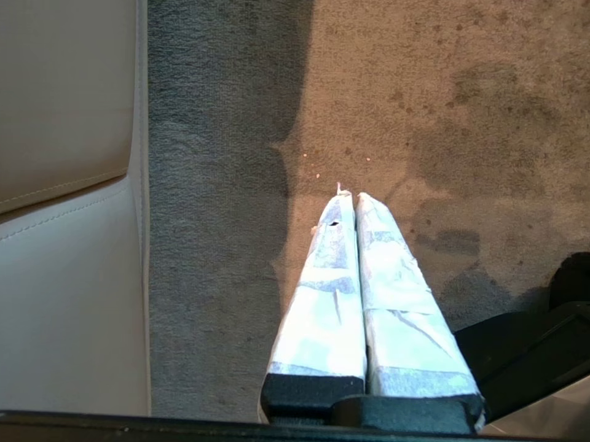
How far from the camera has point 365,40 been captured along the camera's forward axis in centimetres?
46.0

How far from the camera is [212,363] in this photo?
597 mm

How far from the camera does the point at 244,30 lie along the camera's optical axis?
1.536 feet

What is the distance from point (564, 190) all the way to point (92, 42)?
525 millimetres

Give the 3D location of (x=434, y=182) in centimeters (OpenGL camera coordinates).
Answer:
(17.7, 4.8, -49.7)

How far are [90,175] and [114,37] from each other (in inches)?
3.79

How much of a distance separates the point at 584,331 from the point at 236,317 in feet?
1.361

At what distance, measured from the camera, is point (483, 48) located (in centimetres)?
45.0

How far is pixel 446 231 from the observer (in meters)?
0.514

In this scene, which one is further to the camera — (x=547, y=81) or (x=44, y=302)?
(x=547, y=81)

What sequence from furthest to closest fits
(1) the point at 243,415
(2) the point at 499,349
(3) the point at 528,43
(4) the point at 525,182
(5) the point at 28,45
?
(1) the point at 243,415
(4) the point at 525,182
(3) the point at 528,43
(2) the point at 499,349
(5) the point at 28,45

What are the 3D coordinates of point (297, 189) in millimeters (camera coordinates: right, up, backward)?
(4, 40, -514)

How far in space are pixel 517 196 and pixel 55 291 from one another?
499mm

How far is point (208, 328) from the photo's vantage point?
58.1 centimetres

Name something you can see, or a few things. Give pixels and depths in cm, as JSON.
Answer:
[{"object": "pale cushioned seat", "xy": [26, 183], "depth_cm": 22.0}]

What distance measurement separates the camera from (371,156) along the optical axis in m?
0.495

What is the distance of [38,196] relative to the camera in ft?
0.771

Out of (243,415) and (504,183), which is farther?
(243,415)
